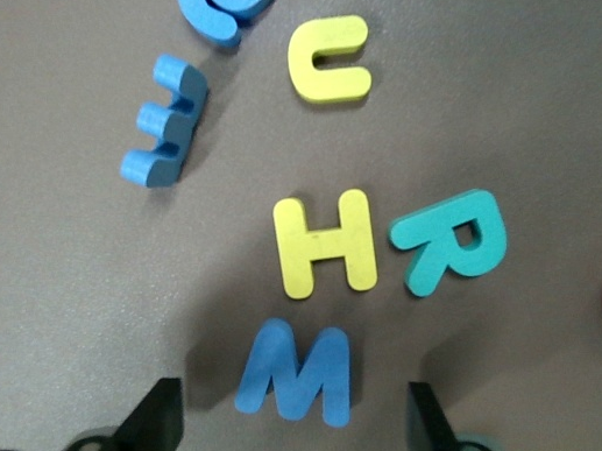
If I'm looking through this camera, how far away is point (150, 385), in inches? 6.2 inches, roughly.
Is point (257, 325) more distant from the camera than 10 inches? Reply YES or NO. NO
What depth would a depth sensor at the camera report for point (353, 215), in inches? Estimated at 5.5 inches.
Depth estimate for point (165, 437), please. Report lengths in inches. It's about 5.5 inches away.
Please report the distance between the lens and point (551, 247). Report lengths in inches. It's 5.6 inches away.
